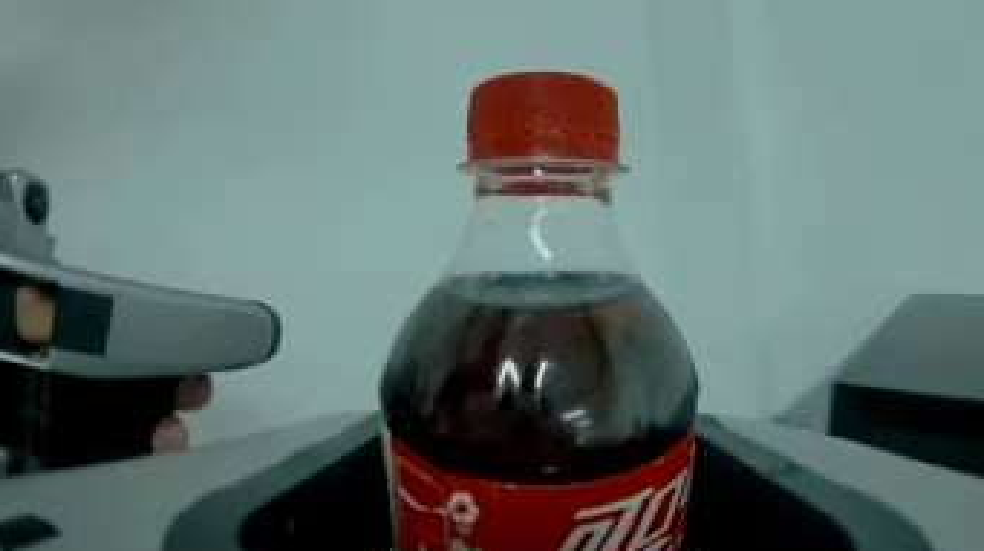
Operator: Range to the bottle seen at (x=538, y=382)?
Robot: Approximately 2.3 inches.
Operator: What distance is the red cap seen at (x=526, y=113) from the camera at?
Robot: Depth: 2.8 inches.
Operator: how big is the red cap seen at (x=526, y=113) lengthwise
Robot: Somewhere around 1.0 inches.
